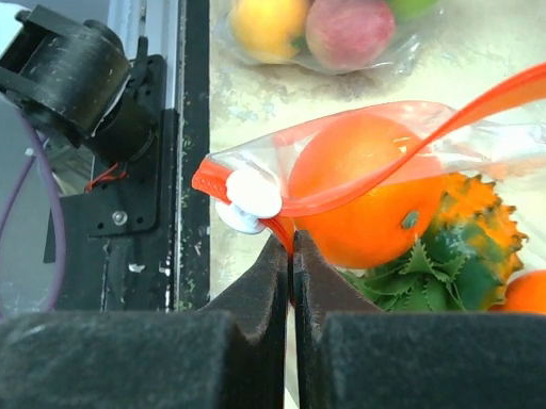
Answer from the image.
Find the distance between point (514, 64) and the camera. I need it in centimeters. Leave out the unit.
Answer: 36.3
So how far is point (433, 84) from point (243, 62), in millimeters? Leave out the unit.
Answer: 190
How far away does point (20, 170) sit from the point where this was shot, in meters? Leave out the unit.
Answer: 0.446
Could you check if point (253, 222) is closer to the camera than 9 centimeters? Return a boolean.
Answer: false
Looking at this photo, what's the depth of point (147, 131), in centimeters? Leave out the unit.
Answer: 40.3
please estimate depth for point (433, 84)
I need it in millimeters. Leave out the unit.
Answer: 375
